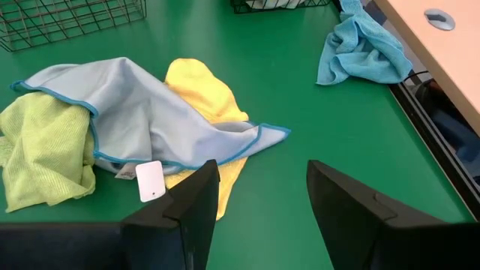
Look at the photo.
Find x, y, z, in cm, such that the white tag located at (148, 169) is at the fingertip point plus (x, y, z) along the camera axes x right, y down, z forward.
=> [-13.0, 2.9, 21.5]
